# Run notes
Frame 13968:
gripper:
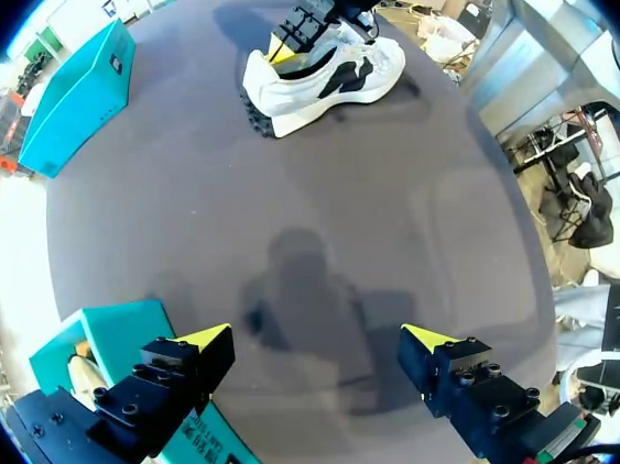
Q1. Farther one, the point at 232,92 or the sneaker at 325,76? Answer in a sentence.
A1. Of the point at 232,92 and the sneaker at 325,76, the one sitting further away is the point at 232,92.

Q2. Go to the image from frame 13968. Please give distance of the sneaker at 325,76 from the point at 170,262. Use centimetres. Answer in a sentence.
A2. As the crow flies, the sneaker at 325,76 to the point at 170,262 is 31.3 centimetres.

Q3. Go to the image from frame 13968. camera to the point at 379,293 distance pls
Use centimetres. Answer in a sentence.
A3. The distance between the lens and the point at 379,293 is 27.4 centimetres.

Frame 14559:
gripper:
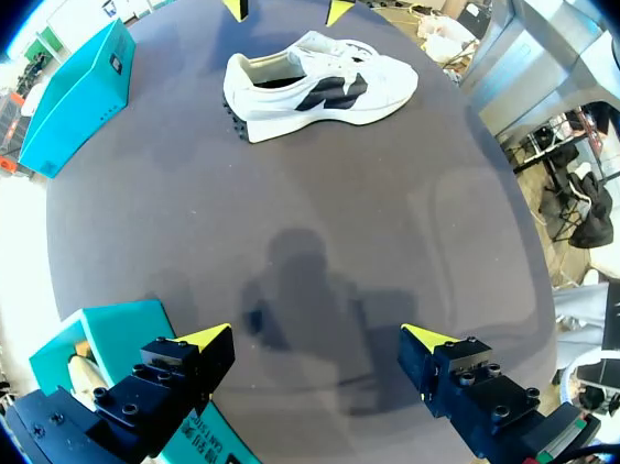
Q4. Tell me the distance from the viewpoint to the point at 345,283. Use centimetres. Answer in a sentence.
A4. From where the picture was taken, the point at 345,283 is about 27.5 centimetres away.

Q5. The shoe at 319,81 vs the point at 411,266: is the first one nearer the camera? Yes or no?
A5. Yes

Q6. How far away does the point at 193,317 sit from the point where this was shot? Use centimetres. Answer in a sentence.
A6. The point at 193,317 has a depth from the camera of 26.2 centimetres.

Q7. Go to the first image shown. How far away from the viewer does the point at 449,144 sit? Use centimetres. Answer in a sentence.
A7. The point at 449,144 appears at a camera distance of 31.6 centimetres.

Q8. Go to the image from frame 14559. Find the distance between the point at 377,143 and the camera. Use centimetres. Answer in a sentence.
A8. Measured from the camera, the point at 377,143 is 31.0 centimetres away.

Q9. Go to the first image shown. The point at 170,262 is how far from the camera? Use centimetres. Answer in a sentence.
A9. The point at 170,262 appears at a camera distance of 27.3 centimetres.

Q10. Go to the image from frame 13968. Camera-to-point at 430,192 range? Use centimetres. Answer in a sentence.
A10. The estimated depth of the point at 430,192 from the camera is 29.9 centimetres.

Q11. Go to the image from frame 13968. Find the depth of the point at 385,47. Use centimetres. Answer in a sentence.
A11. Seen from the camera, the point at 385,47 lies at a depth of 25.2 centimetres.

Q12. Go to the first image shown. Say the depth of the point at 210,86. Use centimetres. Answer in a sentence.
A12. The distance between the camera and the point at 210,86 comes out to 32.6 centimetres.

